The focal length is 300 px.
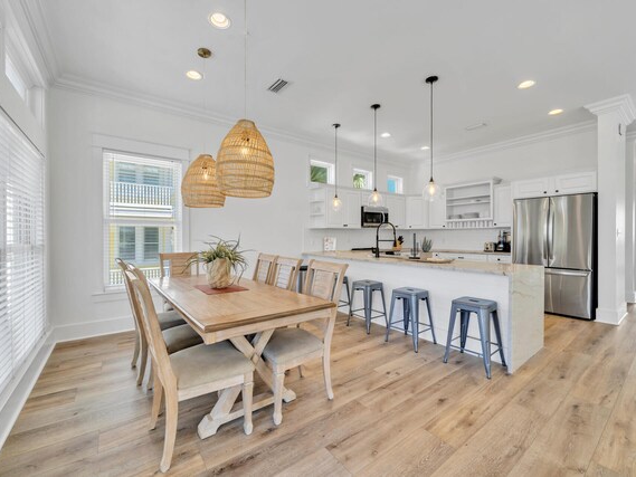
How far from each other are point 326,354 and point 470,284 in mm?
1772

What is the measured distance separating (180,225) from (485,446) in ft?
13.0

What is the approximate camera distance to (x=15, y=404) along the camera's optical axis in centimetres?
204

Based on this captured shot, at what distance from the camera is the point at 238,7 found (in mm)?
2343

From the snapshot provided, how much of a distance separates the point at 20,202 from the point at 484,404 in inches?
154

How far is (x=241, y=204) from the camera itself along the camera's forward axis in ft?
15.4

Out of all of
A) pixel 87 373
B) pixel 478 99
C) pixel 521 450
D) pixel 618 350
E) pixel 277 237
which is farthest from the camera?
pixel 277 237

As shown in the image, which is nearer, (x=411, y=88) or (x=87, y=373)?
(x=87, y=373)

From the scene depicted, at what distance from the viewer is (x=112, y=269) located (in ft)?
12.2

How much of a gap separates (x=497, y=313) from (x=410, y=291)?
839 millimetres

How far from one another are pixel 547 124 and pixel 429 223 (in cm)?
267

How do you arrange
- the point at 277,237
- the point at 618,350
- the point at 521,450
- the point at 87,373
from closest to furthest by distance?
1. the point at 521,450
2. the point at 87,373
3. the point at 618,350
4. the point at 277,237

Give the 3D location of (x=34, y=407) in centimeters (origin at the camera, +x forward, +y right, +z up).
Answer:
(214, -202, -120)

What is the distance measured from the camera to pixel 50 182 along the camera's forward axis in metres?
3.33

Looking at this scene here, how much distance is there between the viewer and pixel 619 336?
3.62 metres

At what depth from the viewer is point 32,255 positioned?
2744mm

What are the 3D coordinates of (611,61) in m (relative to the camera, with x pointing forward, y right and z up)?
(3.10, 2.97, 1.79)

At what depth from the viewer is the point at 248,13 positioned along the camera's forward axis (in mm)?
2412

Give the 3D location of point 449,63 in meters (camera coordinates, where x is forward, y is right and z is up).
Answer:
(3.12, 1.35, 1.80)

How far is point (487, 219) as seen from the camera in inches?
227

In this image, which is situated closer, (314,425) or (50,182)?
(314,425)

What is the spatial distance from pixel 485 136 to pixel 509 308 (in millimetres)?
3795

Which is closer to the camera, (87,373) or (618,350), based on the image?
(87,373)
